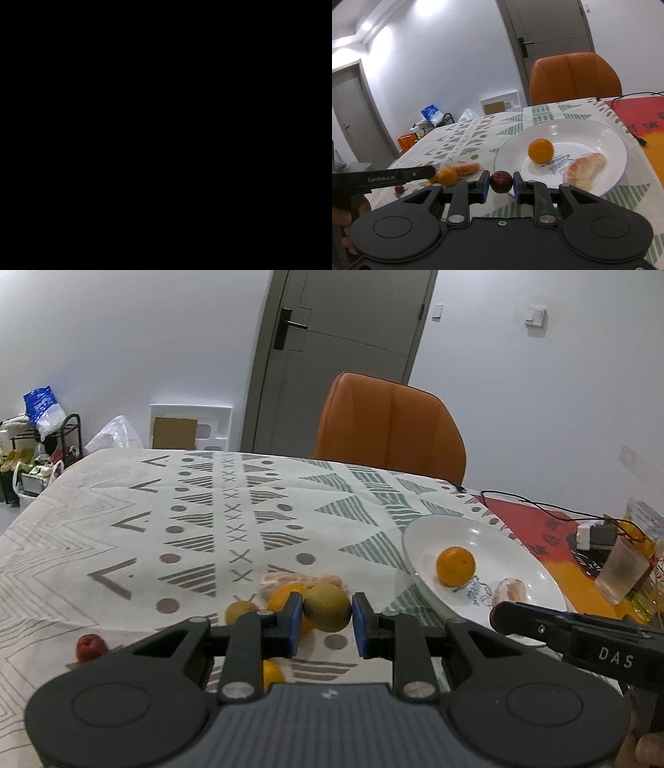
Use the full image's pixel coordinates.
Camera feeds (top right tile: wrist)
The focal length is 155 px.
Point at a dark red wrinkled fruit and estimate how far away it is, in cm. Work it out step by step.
Position in the image: (501, 182)
Edges: (501, 170), (501, 193)
Apparent size = 193 - 170 = 23 px
Actual size ~ 1.9 cm
Depth = focal length * actual size / apparent size = 155 * 1.9 / 23 = 12.8 cm
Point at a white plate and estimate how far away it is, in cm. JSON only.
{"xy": [608, 133], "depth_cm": 21.9}
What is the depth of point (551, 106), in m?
0.480
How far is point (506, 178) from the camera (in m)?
0.122
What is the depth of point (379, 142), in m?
2.170
